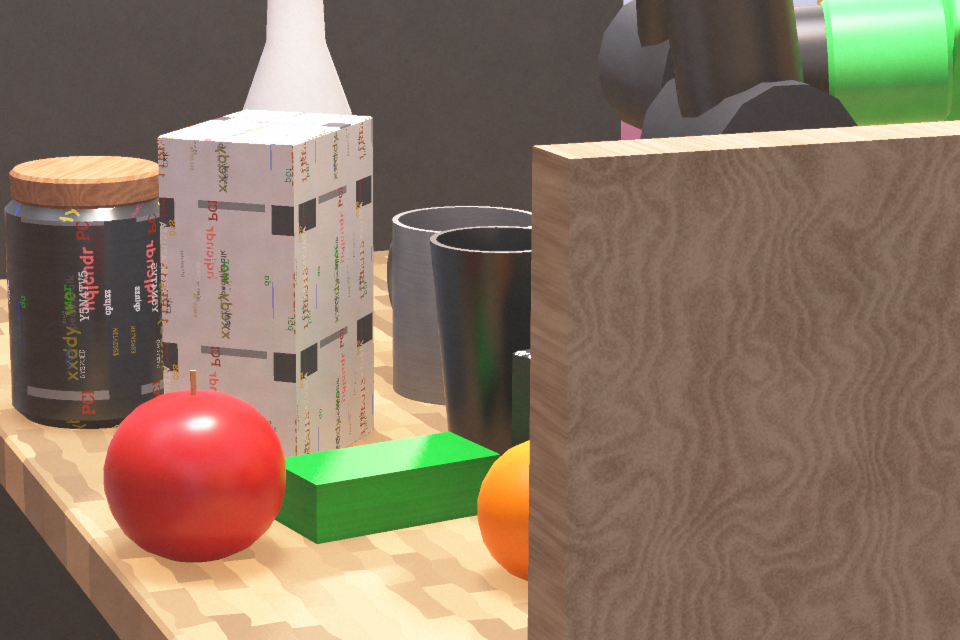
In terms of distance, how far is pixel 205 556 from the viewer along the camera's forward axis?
0.984 meters

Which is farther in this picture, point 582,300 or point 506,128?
point 506,128

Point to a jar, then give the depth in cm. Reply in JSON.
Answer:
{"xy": [84, 289], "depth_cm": 117.9}

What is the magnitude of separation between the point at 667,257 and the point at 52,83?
106.0cm

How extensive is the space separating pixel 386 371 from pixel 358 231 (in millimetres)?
174

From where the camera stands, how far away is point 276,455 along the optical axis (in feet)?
3.249

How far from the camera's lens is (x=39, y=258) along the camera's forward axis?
1180mm

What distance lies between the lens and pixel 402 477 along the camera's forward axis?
1041mm

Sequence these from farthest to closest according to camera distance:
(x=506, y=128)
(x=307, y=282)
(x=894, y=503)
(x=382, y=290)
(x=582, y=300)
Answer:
(x=506, y=128)
(x=382, y=290)
(x=307, y=282)
(x=894, y=503)
(x=582, y=300)

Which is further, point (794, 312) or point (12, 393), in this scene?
point (12, 393)

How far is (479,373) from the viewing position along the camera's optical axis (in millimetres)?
1124

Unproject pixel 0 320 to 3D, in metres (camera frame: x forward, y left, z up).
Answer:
(1.435, 0.286, 0.000)

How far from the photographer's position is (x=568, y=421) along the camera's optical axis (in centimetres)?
53.2

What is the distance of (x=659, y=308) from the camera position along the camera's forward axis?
53.5 cm

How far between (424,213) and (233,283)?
0.695 ft

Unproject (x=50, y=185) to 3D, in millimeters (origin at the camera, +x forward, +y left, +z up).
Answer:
(1172, 209, 65)

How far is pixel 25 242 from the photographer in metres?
1.183

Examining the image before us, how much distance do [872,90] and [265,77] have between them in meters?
0.331
